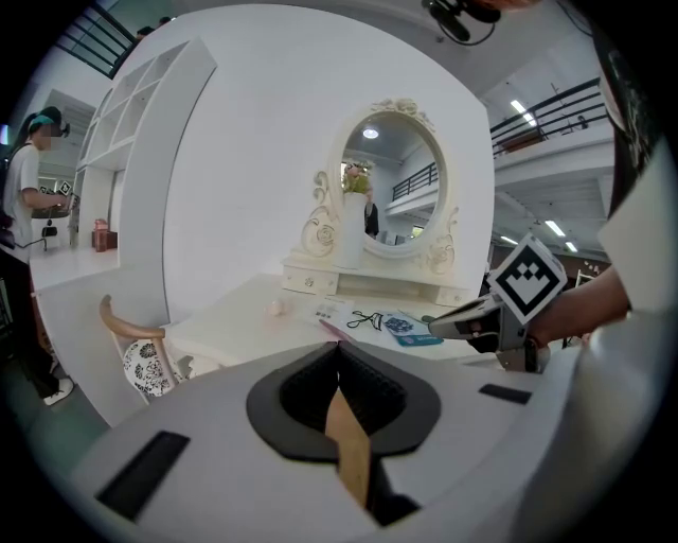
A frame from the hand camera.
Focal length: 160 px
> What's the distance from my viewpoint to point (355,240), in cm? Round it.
50 centimetres, roughly.
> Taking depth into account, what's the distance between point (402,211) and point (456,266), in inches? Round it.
Around 14 inches, point to point.
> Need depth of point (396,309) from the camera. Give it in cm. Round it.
It's 46 centimetres away.
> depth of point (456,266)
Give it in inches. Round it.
Roughly 25 inches from the viewpoint.
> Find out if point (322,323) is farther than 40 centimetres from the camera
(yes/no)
No.
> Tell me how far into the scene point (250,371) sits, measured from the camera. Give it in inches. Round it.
It's about 3 inches away.
